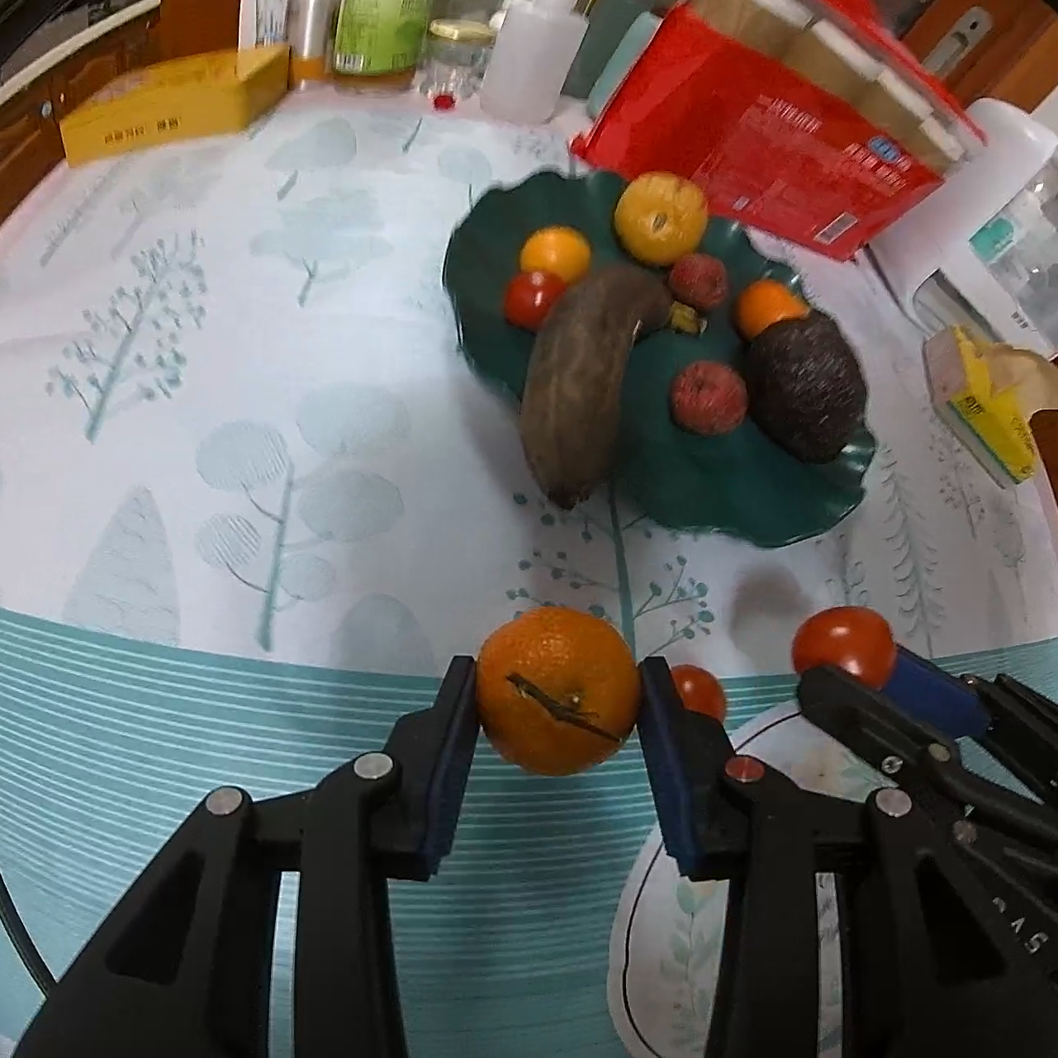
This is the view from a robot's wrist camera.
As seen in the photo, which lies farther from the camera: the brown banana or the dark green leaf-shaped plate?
dark green leaf-shaped plate
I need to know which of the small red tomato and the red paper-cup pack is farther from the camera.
red paper-cup pack
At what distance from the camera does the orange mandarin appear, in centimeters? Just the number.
10.5
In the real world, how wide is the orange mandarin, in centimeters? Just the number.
3.7
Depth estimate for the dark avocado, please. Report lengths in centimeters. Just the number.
19.4
